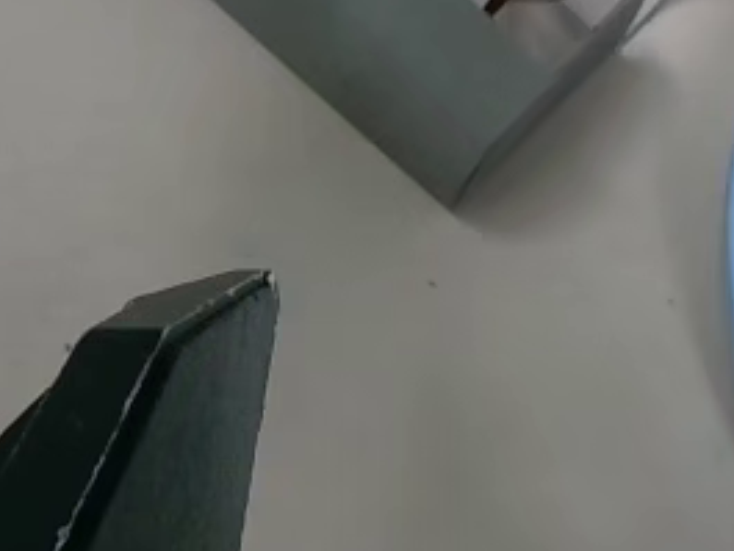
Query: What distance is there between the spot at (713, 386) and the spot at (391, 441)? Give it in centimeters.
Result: About 6.2 centimeters
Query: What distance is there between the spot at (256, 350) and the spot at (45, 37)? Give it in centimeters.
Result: About 11.2 centimeters
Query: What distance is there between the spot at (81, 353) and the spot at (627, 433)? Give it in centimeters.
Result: About 13.0 centimeters
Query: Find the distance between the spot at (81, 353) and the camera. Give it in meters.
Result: About 0.078 meters
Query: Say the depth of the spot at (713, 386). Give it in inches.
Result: About 7.7 inches
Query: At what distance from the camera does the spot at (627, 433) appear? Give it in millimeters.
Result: About 189 millimeters
